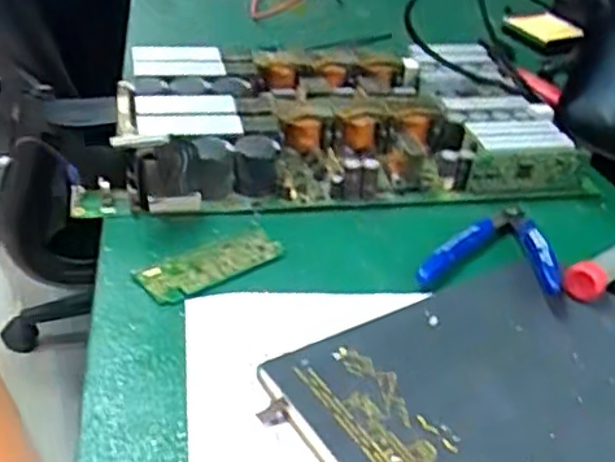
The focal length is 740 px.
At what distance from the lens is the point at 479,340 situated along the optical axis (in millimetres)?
392

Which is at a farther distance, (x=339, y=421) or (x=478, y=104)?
(x=478, y=104)

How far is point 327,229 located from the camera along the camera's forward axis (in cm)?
48.3

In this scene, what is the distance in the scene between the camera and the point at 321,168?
0.525 m

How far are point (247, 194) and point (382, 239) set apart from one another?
0.319 feet

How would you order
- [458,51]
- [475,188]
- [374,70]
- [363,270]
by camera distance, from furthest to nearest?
[458,51]
[374,70]
[475,188]
[363,270]

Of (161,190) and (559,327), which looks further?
(161,190)

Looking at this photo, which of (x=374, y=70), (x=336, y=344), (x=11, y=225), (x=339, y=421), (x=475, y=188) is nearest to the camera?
(x=339, y=421)

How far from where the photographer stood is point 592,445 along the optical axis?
0.330 meters

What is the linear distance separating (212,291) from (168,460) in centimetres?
11.5

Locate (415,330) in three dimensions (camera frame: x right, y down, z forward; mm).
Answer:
(57, 53, 393)

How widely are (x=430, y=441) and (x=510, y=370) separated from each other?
0.070 m

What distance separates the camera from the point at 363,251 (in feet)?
1.517

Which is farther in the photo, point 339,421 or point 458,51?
point 458,51

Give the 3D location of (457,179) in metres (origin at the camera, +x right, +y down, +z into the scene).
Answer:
(0.107, -0.037, 0.529)

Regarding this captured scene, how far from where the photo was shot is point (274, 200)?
1.630 feet

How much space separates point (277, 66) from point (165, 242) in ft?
0.690

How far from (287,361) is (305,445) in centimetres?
4.3

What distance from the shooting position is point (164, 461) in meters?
0.323

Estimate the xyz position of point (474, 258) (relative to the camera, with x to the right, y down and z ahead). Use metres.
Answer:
(0.104, 0.017, 0.464)

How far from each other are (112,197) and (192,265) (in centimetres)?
9.0

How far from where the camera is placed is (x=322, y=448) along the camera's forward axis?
0.325 metres

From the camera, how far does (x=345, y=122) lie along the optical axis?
544mm
